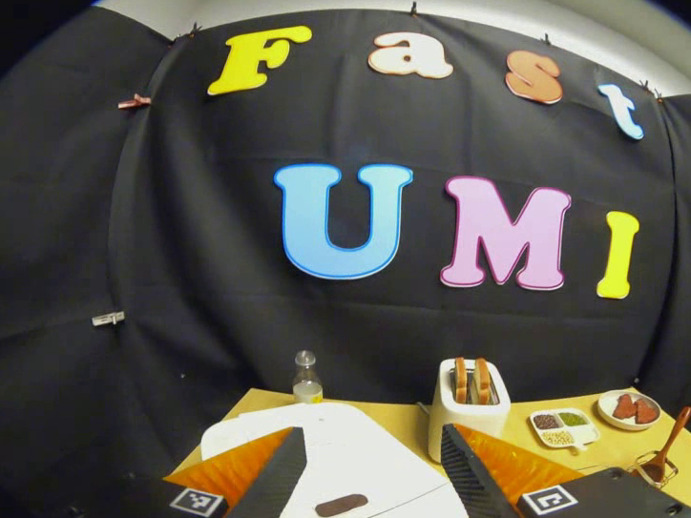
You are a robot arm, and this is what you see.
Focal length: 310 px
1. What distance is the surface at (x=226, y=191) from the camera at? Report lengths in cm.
72.8 centimeters
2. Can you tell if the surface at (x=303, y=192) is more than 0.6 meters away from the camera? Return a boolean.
true
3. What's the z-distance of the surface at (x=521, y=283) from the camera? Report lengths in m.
0.688 meters
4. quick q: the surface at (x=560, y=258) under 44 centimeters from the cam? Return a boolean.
false
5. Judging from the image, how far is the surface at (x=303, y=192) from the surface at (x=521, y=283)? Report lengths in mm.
604 millimeters
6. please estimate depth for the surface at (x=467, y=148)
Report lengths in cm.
69.0 centimeters
